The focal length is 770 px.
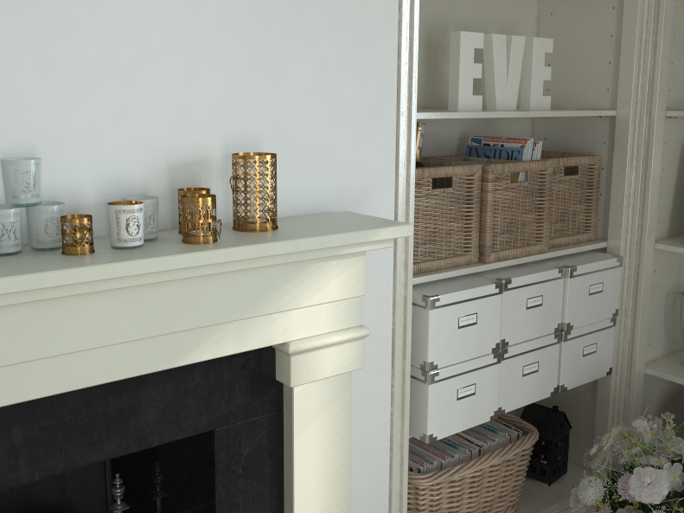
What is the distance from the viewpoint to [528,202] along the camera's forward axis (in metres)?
2.19

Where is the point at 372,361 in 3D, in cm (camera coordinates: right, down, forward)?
(7, 25, 181)

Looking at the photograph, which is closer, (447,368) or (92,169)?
(92,169)

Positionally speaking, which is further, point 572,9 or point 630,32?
point 572,9

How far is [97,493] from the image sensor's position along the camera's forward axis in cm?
174

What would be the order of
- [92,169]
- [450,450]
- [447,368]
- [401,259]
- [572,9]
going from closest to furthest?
[92,169]
[401,259]
[447,368]
[450,450]
[572,9]

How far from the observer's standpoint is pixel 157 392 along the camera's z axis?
1.34 metres

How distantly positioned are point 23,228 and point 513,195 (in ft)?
4.32

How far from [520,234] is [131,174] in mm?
1187

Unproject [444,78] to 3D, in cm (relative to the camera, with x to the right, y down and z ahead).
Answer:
(31, -54, 231)

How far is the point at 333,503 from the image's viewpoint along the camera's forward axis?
1601 millimetres

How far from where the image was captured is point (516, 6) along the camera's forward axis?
246 centimetres

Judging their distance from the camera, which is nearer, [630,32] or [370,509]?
[370,509]

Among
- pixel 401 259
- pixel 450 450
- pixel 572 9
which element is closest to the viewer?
pixel 401 259

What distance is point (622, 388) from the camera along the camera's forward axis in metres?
2.49

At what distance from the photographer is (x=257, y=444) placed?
1.50 metres

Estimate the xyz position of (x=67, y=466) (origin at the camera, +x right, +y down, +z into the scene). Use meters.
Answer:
(-0.45, 0.34, 1.27)

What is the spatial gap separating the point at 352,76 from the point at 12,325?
87cm

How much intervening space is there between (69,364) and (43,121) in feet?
1.32

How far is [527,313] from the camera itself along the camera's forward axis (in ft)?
6.93

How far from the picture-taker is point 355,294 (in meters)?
1.51

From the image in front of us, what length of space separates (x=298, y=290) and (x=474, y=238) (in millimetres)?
786

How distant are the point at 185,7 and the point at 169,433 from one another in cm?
77
